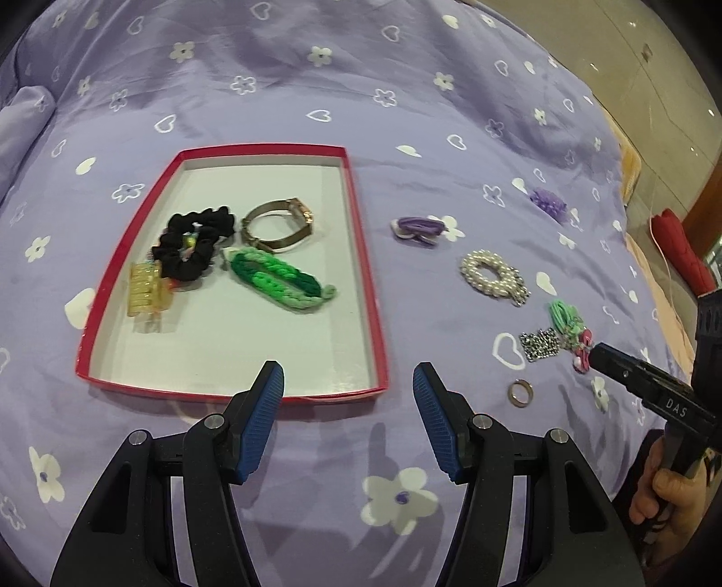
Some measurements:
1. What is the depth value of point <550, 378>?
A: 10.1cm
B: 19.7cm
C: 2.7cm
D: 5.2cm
B
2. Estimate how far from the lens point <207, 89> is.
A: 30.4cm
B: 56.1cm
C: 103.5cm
A
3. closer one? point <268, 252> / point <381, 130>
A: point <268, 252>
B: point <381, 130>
A
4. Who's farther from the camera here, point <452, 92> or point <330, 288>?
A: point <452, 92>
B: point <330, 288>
A
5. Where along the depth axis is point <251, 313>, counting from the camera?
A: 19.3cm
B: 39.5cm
A
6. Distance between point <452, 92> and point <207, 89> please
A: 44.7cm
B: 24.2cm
A
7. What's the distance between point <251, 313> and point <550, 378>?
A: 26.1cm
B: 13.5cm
A
